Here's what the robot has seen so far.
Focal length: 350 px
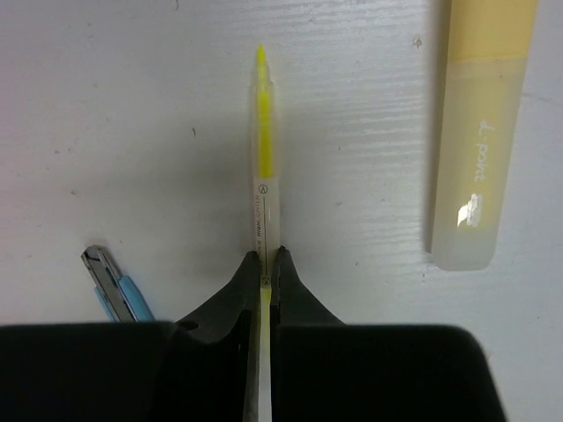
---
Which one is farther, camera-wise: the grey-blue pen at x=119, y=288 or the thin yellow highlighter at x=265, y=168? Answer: The grey-blue pen.
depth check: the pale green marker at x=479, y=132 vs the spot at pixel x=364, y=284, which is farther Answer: The spot at pixel x=364, y=284.
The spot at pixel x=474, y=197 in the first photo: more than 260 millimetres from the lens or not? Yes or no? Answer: No.
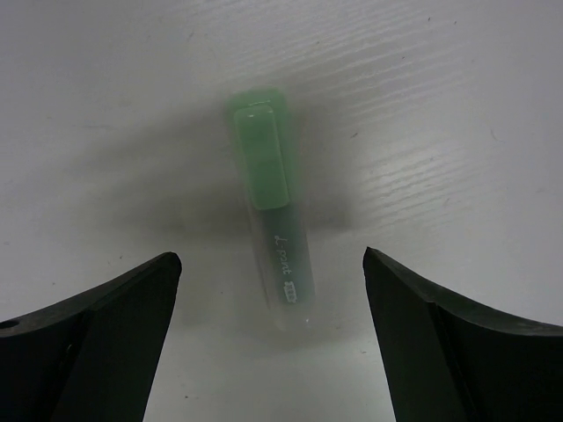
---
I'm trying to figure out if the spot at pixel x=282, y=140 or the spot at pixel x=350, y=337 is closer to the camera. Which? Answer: The spot at pixel x=282, y=140.
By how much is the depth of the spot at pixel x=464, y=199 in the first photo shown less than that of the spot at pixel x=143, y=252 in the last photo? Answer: 46 millimetres.
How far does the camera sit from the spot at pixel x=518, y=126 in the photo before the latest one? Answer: 126 millimetres.
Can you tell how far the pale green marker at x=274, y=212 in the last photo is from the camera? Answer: 151 millimetres.
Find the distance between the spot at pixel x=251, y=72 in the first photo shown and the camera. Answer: 125 millimetres.
